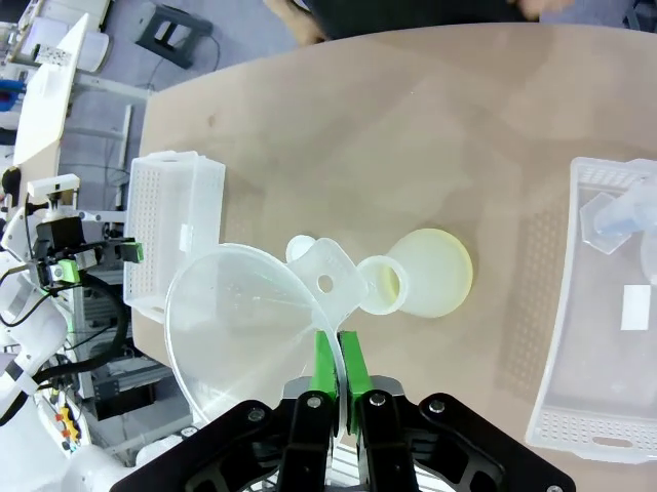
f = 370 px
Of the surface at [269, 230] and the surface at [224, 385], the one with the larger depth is the surface at [269, 230].
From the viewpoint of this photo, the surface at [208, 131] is 62.6 cm away.
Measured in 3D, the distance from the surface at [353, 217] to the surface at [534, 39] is 33.2 cm.
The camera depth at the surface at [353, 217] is 48.7 cm.
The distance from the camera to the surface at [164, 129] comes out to 70.0 cm.
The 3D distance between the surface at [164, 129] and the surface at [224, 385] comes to 68.2 cm.
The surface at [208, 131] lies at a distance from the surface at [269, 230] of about 23.4 cm.
